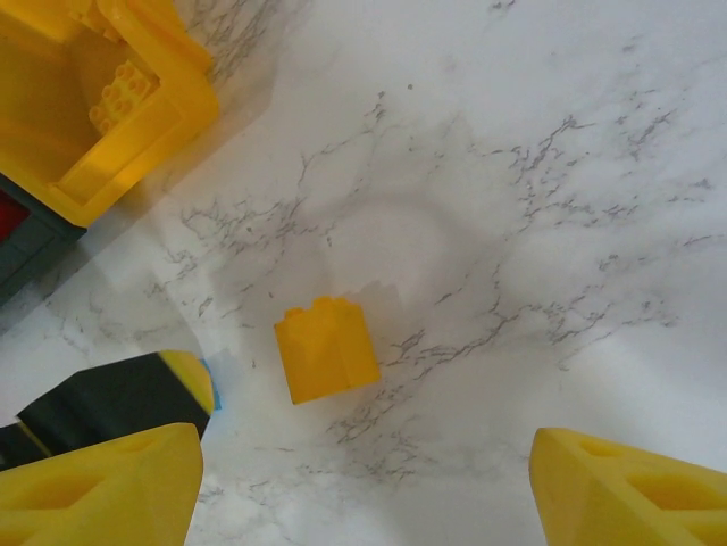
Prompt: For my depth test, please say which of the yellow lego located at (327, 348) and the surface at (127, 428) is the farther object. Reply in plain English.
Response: Ranking the yellow lego located at (327, 348) and the surface at (127, 428) by depth, the farther comes out as the yellow lego located at (327, 348).

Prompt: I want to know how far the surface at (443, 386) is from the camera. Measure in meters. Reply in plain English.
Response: The depth of the surface at (443, 386) is 0.204 meters.

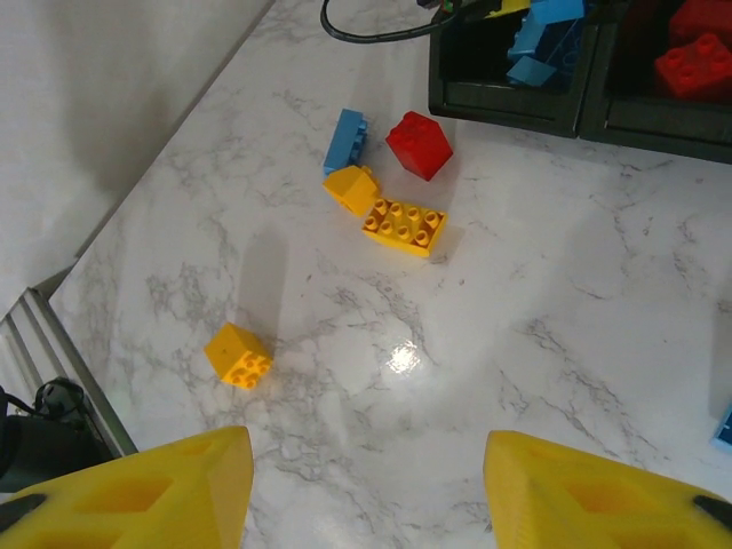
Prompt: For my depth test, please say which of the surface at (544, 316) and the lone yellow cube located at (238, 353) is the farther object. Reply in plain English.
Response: Ranking the surface at (544, 316) and the lone yellow cube located at (238, 353) by depth, the farther comes out as the lone yellow cube located at (238, 353).

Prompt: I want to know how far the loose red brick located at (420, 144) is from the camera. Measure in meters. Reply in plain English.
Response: The depth of the loose red brick located at (420, 144) is 0.340 meters.

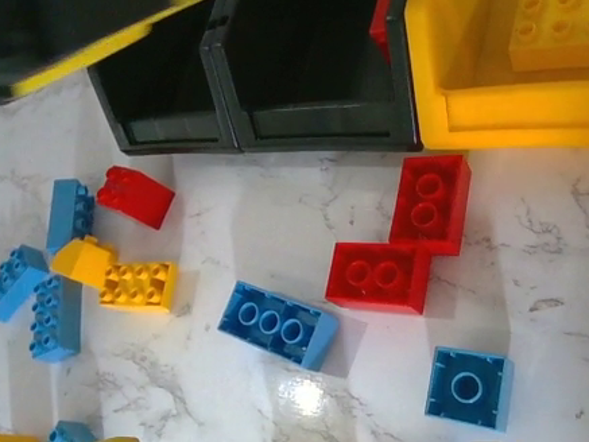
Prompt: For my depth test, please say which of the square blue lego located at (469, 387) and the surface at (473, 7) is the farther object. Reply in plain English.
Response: Ranking the square blue lego located at (469, 387) and the surface at (473, 7) by depth, the farther comes out as the surface at (473, 7).

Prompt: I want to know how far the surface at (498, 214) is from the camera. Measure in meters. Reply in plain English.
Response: The depth of the surface at (498, 214) is 0.269 meters.

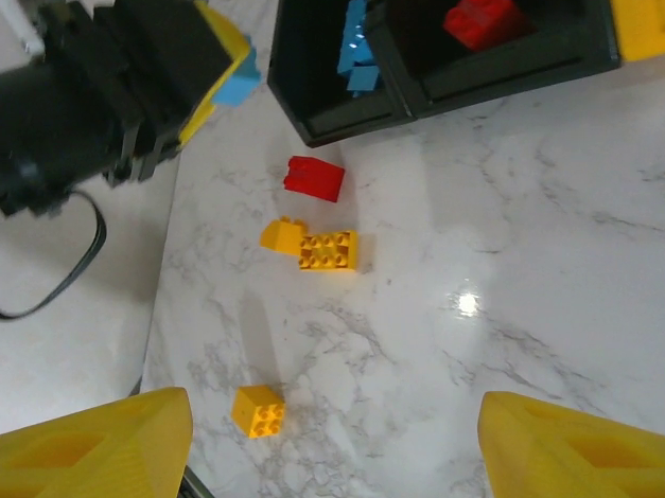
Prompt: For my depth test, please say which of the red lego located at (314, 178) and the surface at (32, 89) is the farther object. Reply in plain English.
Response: Ranking the red lego located at (314, 178) and the surface at (32, 89) by depth, the farther comes out as the red lego located at (314, 178).

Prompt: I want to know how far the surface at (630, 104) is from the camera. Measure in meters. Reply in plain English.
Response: The depth of the surface at (630, 104) is 0.216 meters.

